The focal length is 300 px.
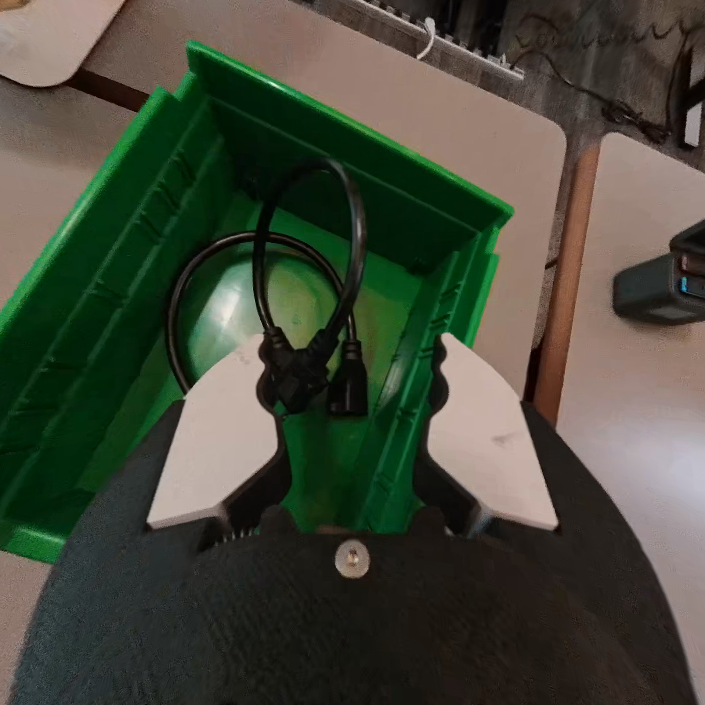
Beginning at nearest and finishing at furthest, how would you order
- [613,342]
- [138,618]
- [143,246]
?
[138,618] → [143,246] → [613,342]

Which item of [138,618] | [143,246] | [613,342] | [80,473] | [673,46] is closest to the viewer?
[138,618]

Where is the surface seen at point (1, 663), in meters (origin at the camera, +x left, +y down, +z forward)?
(0.228, 0.202, 0.192)

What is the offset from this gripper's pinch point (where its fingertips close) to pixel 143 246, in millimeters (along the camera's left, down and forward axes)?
(130, -58, 39)

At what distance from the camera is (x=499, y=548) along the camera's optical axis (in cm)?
5.6

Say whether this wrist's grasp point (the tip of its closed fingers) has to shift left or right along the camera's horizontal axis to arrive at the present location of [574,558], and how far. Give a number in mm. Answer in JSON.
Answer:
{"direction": "right", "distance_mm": 40}

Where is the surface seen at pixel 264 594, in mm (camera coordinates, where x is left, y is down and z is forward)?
(14, 37, 46)

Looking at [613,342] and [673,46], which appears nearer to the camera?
[613,342]

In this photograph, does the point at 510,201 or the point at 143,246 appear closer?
the point at 143,246

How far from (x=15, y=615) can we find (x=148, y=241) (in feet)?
0.86

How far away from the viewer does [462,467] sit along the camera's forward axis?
0.228 ft

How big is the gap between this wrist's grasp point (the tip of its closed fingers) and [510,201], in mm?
281

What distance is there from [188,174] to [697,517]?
0.53 m

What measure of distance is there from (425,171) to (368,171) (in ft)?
0.12

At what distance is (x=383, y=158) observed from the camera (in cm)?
18.4

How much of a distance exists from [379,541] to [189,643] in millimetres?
30

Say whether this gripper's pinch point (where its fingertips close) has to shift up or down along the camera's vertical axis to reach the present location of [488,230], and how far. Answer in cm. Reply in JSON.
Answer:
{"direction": "up", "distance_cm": 7.6}

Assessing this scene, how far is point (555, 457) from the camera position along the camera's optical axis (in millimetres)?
72

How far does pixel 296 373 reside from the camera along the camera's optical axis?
169 mm

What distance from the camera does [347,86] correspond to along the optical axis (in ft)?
0.97

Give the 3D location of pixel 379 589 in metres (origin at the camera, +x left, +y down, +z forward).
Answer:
(-0.004, 0.037, 0.046)

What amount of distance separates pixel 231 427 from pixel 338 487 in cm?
18.7

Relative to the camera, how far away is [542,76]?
128.3cm

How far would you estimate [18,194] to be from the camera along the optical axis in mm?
230

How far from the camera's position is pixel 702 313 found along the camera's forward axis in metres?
0.26

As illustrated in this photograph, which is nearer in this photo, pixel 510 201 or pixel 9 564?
pixel 9 564

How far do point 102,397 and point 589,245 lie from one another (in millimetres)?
446
